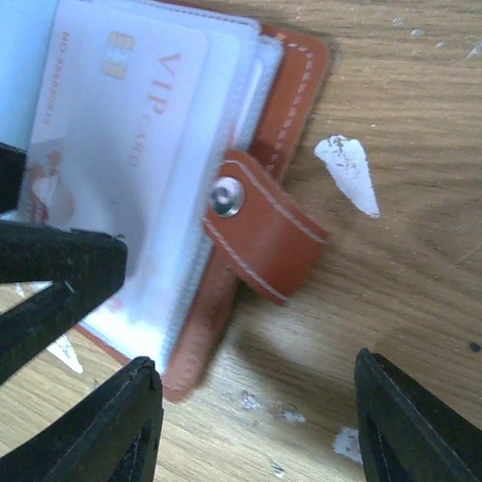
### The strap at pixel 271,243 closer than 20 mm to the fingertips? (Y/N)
N

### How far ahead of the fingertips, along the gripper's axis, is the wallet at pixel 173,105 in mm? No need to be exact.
32

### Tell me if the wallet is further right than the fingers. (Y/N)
N

